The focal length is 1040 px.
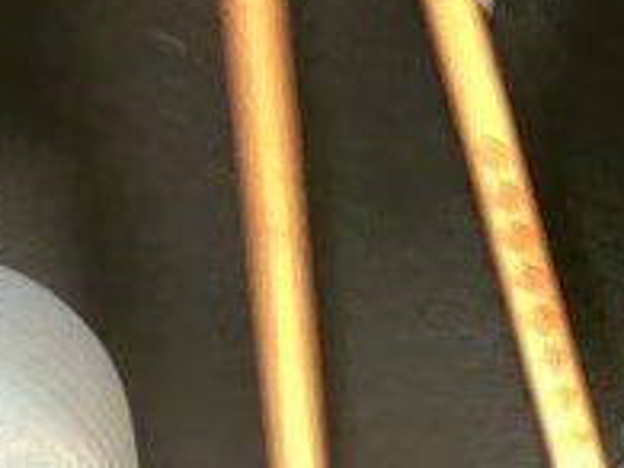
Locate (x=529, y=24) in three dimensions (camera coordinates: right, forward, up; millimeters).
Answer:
(34, 178, 34)

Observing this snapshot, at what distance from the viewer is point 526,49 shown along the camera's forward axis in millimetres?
179

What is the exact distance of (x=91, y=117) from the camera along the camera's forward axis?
20.4 cm

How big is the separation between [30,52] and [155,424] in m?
0.080

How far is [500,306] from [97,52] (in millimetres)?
89

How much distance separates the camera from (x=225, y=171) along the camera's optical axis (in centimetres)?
19.7

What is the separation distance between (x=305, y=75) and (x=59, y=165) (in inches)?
2.14

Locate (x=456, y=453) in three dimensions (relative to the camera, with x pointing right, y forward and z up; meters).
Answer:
(0.026, 0.194, -0.040)

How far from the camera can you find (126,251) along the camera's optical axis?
0.206m

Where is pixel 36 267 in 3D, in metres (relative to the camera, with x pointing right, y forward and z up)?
(-0.058, 0.212, -0.007)

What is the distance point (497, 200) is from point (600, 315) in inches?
1.03

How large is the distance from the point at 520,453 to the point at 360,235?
0.157 feet

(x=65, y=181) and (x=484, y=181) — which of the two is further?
(x=65, y=181)

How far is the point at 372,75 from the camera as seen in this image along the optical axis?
18.7cm

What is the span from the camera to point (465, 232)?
18.7 cm

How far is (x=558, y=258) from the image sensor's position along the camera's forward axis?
0.601ft

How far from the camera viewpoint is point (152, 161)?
201 millimetres

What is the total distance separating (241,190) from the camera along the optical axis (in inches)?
7.73

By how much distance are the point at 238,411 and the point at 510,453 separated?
2.03 inches
